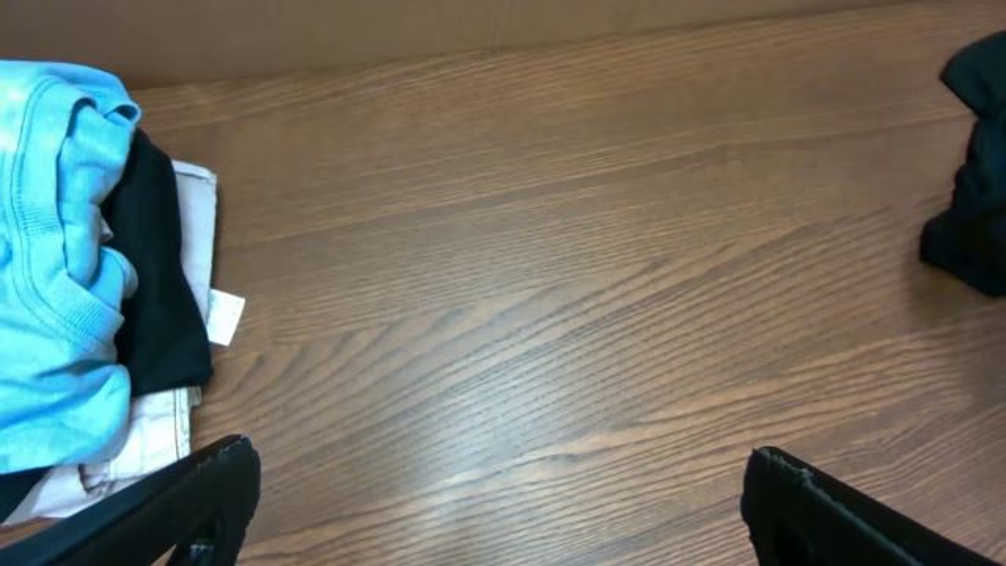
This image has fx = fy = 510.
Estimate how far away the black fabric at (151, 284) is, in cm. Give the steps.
Actual size ≈ 14.1 cm
Edges: (130, 154), (169, 388)
Size in the image = √((169 - 130)² + (388 - 154)²) = 237 px
Depth = focal length × actual size / size in the image = 510 × 14.1 / 237 = 30.3 cm
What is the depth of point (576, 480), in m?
0.365
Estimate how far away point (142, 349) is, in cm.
29.0
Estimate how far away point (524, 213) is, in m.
0.441
